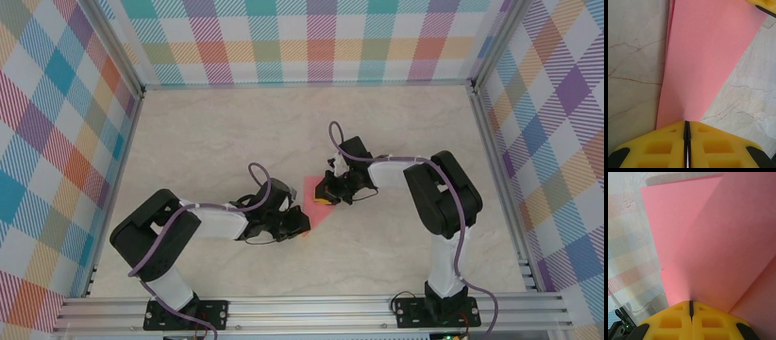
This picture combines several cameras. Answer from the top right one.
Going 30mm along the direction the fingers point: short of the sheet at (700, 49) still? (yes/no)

No

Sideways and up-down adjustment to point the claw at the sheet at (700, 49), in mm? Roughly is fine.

7mm right, then 42mm up

